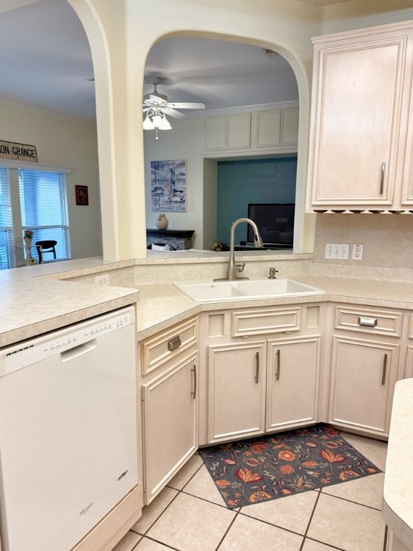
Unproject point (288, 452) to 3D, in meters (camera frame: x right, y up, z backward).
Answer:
(0.47, -1.01, -2.16)

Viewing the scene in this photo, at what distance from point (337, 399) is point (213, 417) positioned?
0.77 m

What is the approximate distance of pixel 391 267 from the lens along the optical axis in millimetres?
2545

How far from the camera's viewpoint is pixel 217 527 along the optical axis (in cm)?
165

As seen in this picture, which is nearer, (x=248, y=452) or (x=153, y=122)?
(x=248, y=452)

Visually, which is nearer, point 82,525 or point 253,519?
point 82,525

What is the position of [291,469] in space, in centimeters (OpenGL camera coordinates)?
(45, -104, -201)

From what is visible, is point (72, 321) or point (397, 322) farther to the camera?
point (397, 322)

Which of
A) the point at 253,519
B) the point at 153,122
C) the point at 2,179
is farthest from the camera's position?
the point at 2,179

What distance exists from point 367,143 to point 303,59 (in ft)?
2.60

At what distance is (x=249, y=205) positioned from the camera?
642 cm

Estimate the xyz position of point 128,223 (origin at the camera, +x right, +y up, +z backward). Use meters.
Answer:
(-0.48, 0.32, -2.34)

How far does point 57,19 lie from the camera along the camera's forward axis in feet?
9.63

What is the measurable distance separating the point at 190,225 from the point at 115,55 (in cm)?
433

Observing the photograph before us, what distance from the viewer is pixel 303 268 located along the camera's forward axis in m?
2.76

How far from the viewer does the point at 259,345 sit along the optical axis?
213 centimetres

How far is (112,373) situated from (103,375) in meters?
0.05

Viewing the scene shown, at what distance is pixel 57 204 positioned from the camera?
618cm

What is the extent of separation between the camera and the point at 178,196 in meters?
6.40

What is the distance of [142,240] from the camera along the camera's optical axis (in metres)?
2.42

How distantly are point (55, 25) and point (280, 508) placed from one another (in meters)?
3.68

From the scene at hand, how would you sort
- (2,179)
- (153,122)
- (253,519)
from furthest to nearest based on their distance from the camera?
(2,179), (153,122), (253,519)

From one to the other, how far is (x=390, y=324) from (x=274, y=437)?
96cm
